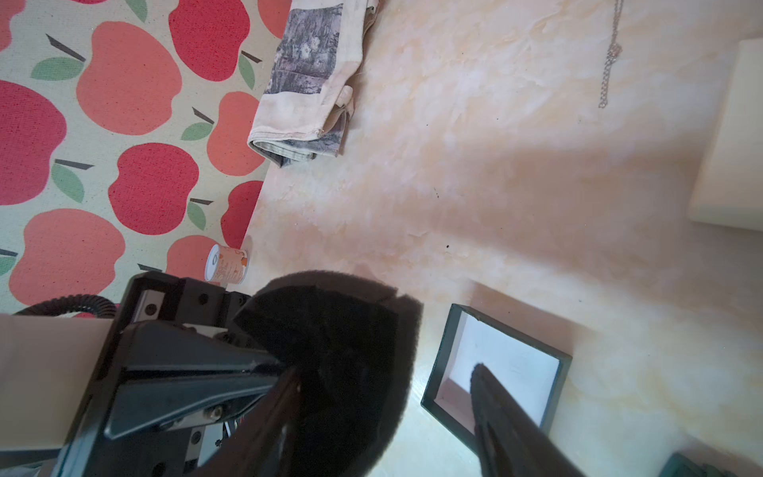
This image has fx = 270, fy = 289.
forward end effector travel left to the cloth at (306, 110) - 419 millimetres
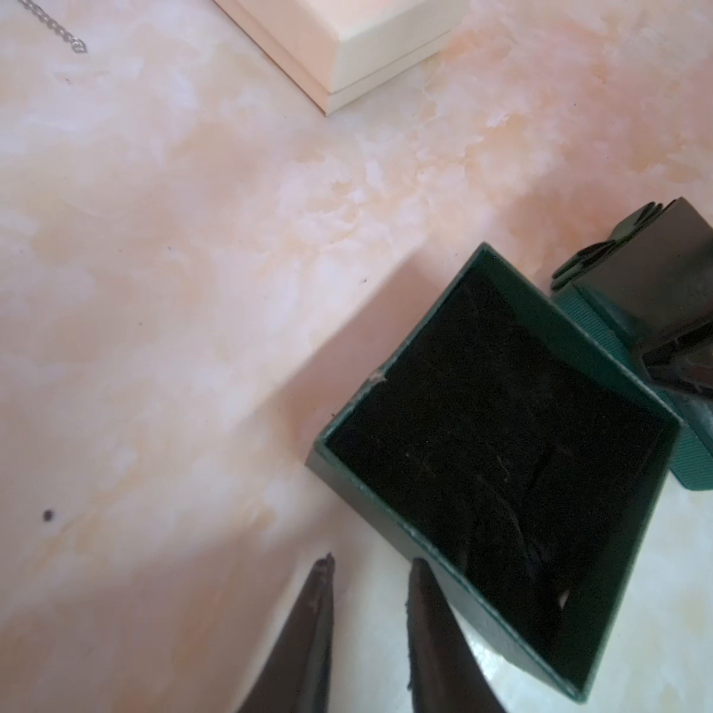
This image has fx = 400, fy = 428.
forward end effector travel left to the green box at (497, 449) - 35 millimetres
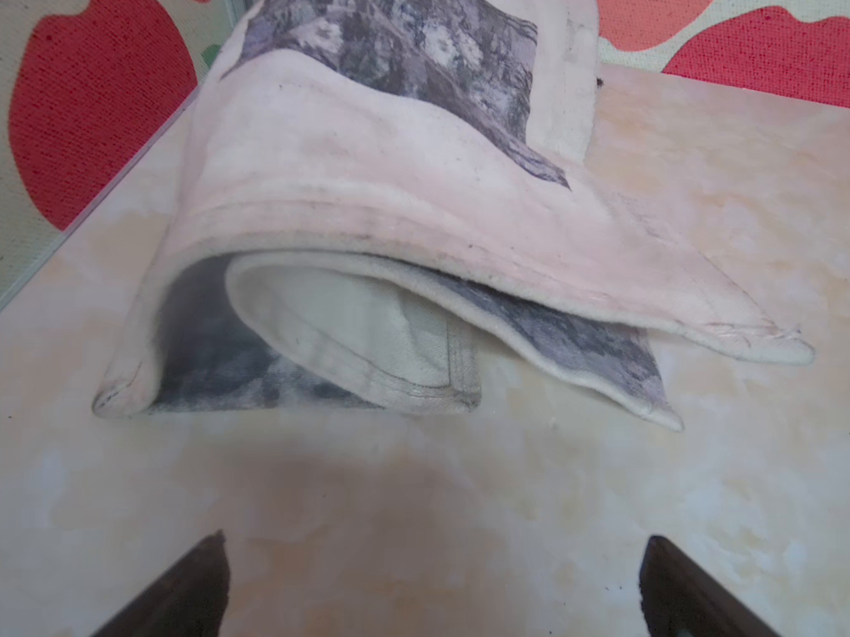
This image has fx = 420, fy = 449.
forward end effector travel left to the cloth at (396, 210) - 53 millimetres
